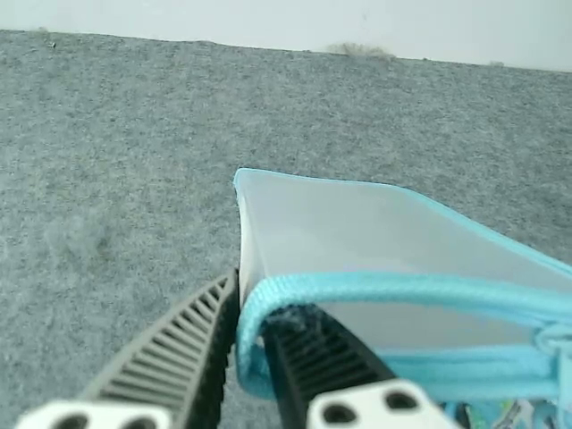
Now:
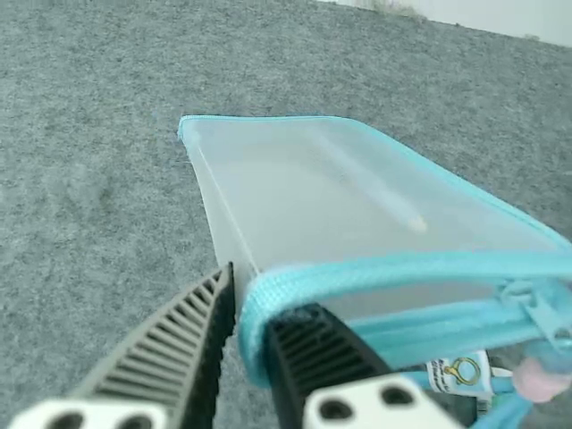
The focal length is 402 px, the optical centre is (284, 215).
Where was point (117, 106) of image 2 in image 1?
[112, 162]
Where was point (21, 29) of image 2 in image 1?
[22, 100]
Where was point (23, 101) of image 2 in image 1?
[26, 164]
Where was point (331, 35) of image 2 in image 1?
[307, 79]
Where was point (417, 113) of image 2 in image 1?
[393, 143]
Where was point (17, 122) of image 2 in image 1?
[20, 184]
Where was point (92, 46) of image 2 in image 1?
[88, 109]
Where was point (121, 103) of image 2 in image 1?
[115, 158]
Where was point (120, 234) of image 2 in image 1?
[117, 279]
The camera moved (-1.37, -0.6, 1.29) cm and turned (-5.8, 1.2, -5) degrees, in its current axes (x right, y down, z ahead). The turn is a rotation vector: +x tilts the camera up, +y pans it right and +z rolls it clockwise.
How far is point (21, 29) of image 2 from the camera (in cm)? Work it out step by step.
Match in image 1: (22, 100)
Lens distortion: small
With the camera's turn undone = (22, 100) rotated by (5.8, -1.2, 5) degrees = (13, 28)
Shift in x = 13 − 21 = -8 px, too small to triangulate
Estimated depth ≈ 30.0 cm
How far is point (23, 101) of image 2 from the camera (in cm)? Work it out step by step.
Match in image 1: (26, 164)
Lens distortion: small
With the camera's turn undone = (26, 164) rotated by (5.8, -1.2, 5) degrees = (16, 97)
Shift in x = 16 − 23 = -7 px, too small to triangulate
Estimated depth ≈ 26.7 cm
